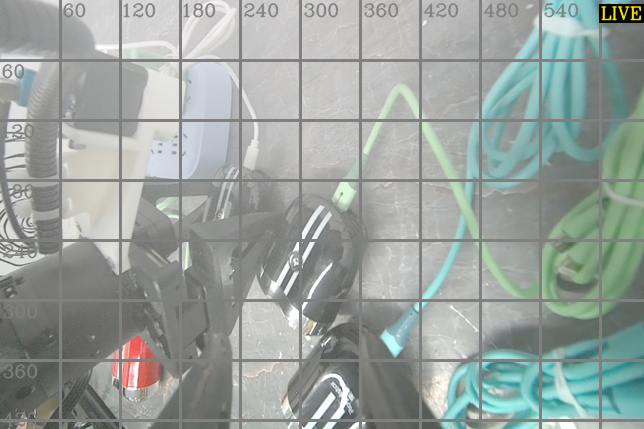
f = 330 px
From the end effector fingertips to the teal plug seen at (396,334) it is 9.0 cm.
